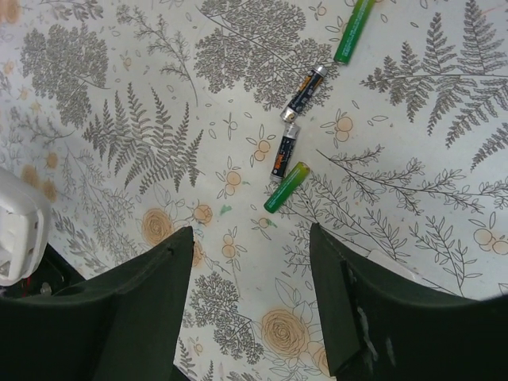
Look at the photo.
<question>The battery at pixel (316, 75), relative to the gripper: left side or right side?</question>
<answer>Easy: right.</answer>
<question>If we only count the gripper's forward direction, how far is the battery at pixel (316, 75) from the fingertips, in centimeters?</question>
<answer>10.9 centimeters in the pointing direction.</answer>
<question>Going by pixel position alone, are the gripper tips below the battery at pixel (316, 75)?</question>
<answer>Yes.</answer>
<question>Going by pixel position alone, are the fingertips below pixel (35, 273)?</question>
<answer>No.</answer>
